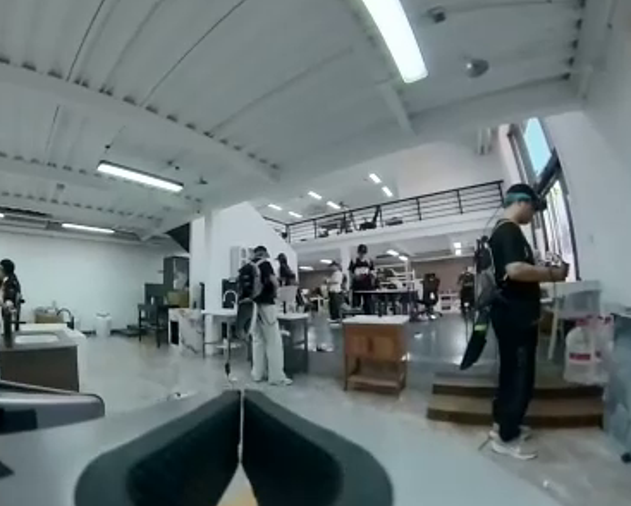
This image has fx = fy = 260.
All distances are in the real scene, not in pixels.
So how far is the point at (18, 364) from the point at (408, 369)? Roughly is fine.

~328 cm

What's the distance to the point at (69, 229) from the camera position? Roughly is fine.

~384 cm

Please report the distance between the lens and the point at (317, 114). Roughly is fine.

~259 cm

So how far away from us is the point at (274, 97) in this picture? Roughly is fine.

~224 cm

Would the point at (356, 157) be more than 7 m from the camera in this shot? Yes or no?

No

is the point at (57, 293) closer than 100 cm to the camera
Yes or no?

No

